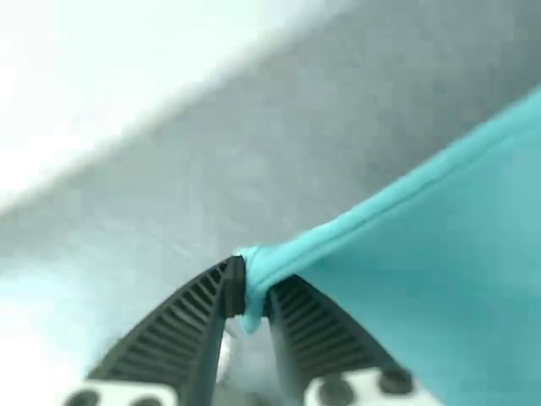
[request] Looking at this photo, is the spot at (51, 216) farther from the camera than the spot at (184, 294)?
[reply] Yes
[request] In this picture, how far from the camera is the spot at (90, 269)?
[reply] Around 39.7 cm.
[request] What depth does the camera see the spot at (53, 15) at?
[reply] 40.5 cm.
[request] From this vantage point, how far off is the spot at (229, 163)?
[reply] I'd say 36.0 cm.
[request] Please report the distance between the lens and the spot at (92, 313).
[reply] Maybe 38.5 cm.
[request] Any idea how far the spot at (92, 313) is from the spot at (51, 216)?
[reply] roughly 12.4 cm
